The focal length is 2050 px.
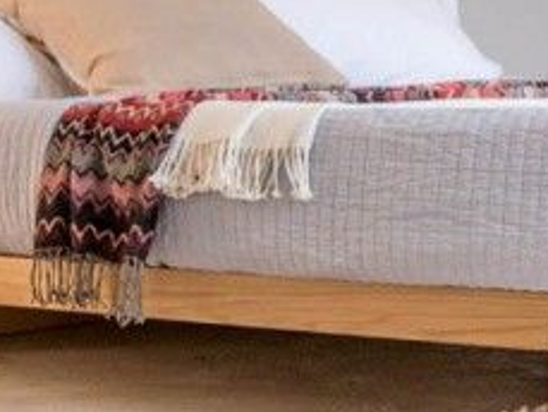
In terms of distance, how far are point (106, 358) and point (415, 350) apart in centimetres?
54

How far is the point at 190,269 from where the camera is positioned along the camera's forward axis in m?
3.01

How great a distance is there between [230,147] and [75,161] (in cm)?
34

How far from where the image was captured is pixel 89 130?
3118 mm

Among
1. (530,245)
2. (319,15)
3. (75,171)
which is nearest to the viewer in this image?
(530,245)

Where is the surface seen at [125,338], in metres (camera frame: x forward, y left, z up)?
(3.84, 0.27, -0.24)

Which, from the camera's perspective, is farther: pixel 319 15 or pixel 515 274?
pixel 319 15

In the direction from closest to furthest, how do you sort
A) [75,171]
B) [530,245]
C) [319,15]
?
[530,245] → [75,171] → [319,15]

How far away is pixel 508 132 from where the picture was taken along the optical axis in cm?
266

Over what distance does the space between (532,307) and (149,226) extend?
0.63m

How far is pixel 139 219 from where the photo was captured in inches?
118

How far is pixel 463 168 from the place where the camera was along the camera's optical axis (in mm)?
2680

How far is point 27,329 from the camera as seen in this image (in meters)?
3.94

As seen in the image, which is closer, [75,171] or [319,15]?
[75,171]

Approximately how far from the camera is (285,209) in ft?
9.41

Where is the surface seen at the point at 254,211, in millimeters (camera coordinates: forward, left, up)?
(2903, 27, -8)

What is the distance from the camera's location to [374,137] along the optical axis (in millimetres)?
2774

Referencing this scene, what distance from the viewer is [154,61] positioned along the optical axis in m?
3.68

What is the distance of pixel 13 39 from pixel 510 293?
1.52 metres

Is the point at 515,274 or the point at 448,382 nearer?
the point at 515,274

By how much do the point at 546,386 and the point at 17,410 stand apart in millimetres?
798

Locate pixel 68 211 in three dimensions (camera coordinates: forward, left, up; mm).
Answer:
(3130, 309, -8)

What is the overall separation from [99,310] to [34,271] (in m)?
0.14
